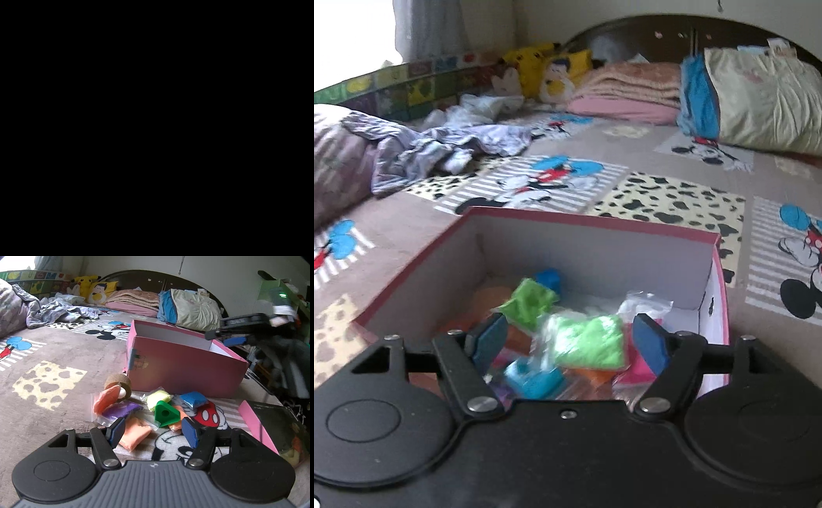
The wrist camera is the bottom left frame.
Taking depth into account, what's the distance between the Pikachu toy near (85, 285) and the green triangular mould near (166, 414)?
1915 mm
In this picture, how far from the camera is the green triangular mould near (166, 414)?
213 mm
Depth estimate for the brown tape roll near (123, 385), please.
231 mm
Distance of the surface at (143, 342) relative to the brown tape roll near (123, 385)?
78 mm
